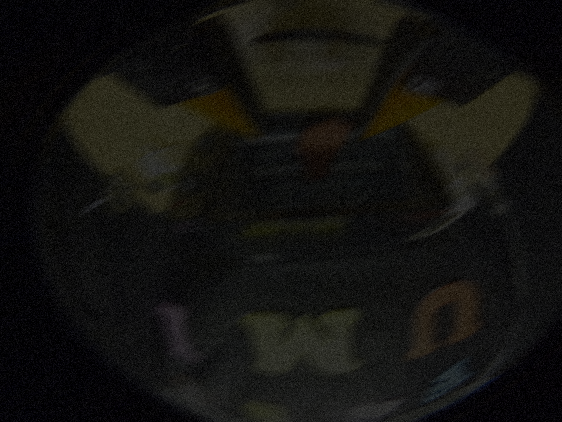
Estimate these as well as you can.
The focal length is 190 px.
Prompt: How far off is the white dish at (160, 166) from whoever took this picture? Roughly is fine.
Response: 34 cm

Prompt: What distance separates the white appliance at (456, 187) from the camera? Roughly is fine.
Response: 21 cm

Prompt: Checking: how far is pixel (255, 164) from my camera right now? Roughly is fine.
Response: 31 cm

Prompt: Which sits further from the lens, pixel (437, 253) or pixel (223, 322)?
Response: pixel (223, 322)

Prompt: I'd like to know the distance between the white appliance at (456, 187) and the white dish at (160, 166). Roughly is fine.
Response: 58 cm

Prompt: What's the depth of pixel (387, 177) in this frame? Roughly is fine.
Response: 28 cm

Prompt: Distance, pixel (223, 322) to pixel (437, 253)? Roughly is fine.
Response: 73 cm

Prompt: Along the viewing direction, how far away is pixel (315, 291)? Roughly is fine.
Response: 48 cm

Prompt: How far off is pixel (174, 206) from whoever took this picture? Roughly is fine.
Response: 19 cm

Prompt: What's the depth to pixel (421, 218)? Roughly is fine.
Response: 17 cm

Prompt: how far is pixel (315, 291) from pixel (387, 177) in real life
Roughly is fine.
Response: 39 cm

